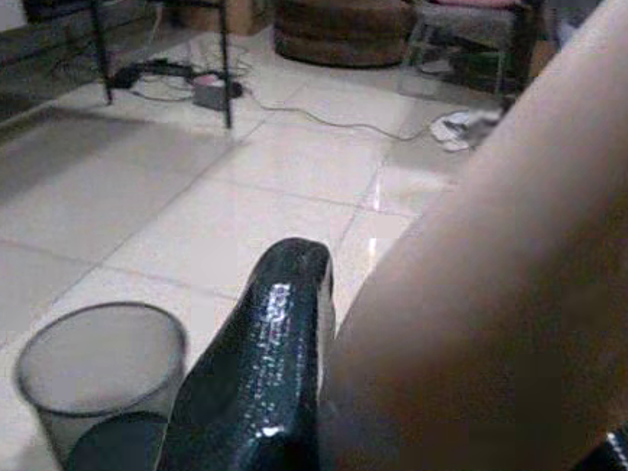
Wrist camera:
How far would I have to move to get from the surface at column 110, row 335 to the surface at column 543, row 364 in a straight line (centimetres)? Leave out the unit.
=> 92.9
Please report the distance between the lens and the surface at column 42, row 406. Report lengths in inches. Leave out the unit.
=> 31.9
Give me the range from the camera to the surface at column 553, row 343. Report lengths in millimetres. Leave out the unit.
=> 62
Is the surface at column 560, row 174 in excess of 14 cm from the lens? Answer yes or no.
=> no
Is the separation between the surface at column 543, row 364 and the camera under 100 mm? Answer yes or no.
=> yes
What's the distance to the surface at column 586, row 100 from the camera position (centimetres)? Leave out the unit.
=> 5.7
